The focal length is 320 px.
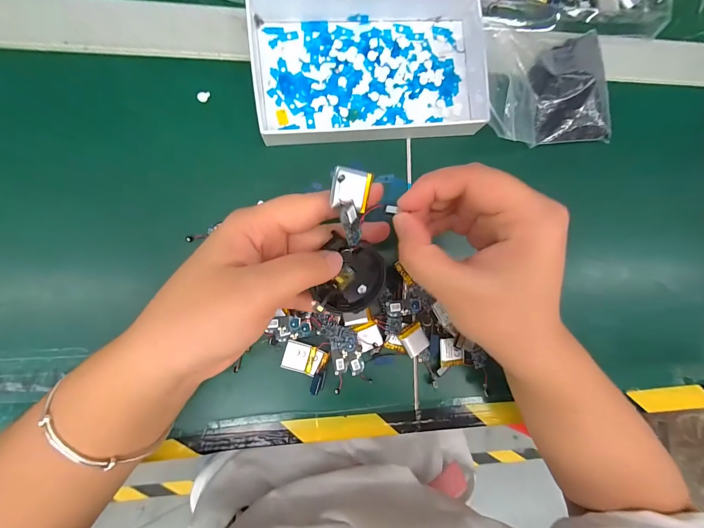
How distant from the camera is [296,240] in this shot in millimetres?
191

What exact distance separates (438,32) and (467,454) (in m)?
0.475

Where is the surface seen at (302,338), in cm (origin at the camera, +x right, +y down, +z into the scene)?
(-3.8, 5.8, 25.0)

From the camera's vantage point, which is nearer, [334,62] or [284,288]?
[284,288]

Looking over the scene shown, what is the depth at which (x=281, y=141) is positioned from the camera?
0.251 metres

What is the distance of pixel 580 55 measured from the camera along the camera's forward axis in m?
0.265

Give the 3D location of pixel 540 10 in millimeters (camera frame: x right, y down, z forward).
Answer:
(162, -217, 281)

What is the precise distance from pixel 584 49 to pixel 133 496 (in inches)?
51.60

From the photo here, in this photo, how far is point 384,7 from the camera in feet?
0.856

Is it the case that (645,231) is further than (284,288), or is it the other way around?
(645,231)

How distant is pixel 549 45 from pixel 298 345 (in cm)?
32.4

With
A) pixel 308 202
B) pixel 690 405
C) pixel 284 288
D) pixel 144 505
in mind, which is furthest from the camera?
pixel 144 505

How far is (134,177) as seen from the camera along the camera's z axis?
67.3 cm

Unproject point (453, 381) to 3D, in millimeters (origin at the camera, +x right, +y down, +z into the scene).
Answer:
(84, 97, 260)

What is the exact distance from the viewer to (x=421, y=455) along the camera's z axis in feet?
1.138

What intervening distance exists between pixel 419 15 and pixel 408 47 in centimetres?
2.6

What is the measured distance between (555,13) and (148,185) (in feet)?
2.417

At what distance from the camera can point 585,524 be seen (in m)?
0.218

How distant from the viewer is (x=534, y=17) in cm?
28.0

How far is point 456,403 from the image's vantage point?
261 millimetres

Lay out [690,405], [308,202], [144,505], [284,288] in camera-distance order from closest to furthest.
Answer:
[284,288] → [308,202] → [690,405] → [144,505]

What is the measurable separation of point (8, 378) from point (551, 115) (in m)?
0.459
